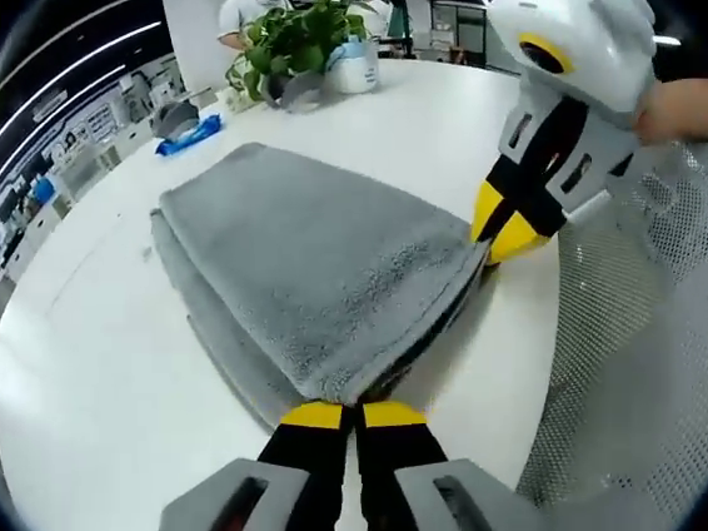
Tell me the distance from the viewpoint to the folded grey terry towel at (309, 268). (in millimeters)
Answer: ~170 mm.
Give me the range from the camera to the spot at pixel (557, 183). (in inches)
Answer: ~4.4 in.
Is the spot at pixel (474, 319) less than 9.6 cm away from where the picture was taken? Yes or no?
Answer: No.
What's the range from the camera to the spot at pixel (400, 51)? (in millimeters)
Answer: ~1681 mm.
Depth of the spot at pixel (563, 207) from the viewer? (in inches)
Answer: ~4.3 in.
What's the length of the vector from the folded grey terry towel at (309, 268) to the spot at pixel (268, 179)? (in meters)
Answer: ~0.140 m.
